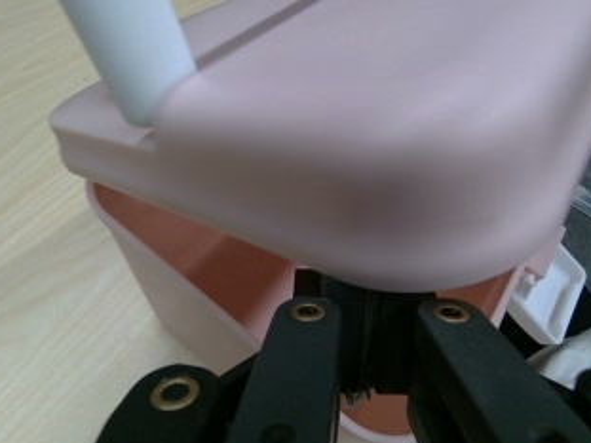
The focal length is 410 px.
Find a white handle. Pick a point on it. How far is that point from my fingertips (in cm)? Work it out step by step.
Where the fingertips would meet: at (354, 255), depth ~ 11.4 cm
White handle: at (128, 29), depth ~ 8.0 cm
Forward = object depth - fingertip depth = 8.0 - 11.4 = -3.4 cm
Right of the fingertips ~ -4.7 cm
Down from the fingertips ~ -4.6 cm
Total distance = sqrt(forward**2 + right**2 + down**2) = sqrt((-3.4)**2 + (-4.7)**2 + (-4.6)**2) = 7.4 cm
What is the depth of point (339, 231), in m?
0.072
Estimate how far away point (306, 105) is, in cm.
6.8
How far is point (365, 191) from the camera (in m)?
0.069
